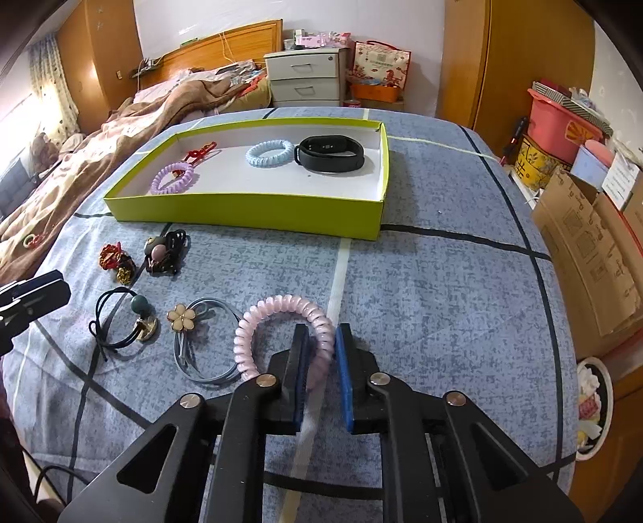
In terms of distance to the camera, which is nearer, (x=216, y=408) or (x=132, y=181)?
(x=216, y=408)

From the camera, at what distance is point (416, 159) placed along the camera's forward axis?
0.753 ft

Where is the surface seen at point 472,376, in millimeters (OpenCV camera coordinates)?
(80, 56, 104)

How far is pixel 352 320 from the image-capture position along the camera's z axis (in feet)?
0.430

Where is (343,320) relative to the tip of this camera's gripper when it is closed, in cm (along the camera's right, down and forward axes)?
(1.2, -1.0, 0.2)

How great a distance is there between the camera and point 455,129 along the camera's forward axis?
0.950ft

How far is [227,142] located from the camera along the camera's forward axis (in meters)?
0.267

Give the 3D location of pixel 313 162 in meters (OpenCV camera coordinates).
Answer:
(-0.006, -0.096, 0.205)

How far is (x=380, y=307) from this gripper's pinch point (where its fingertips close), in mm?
37

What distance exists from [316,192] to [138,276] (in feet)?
0.522

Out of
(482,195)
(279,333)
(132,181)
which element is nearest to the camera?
(279,333)

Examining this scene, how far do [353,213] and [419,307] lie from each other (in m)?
0.068

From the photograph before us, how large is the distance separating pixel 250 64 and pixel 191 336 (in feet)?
5.670

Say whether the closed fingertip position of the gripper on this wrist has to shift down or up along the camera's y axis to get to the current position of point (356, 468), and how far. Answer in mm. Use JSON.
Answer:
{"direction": "down", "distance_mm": 52}

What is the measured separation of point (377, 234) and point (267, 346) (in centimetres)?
9.6

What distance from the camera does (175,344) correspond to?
0.402ft

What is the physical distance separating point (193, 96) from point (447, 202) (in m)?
0.973

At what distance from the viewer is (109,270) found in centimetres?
16.3

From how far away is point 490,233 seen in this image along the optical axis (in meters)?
0.161

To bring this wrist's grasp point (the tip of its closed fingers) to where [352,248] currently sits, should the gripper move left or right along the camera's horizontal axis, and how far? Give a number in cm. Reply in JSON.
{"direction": "right", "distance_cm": 2.0}

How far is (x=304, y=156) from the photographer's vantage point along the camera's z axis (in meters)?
0.207

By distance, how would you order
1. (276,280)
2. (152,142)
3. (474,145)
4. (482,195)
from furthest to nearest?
(152,142)
(474,145)
(482,195)
(276,280)

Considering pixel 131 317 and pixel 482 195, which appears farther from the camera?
pixel 482 195

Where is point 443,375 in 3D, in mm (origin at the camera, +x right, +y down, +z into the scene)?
(63, 53, 107)

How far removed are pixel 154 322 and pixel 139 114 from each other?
1.614 metres

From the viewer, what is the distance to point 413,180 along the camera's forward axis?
0.673ft

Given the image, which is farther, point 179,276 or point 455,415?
point 179,276
